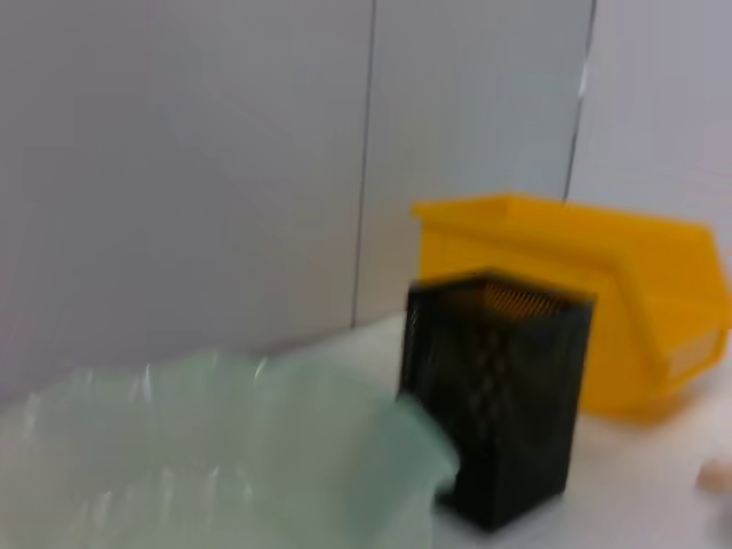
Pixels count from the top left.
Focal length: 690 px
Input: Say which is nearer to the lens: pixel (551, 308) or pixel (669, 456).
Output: pixel (551, 308)
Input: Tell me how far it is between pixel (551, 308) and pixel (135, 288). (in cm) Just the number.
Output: 26.9
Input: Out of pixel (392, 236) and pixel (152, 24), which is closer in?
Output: pixel (152, 24)
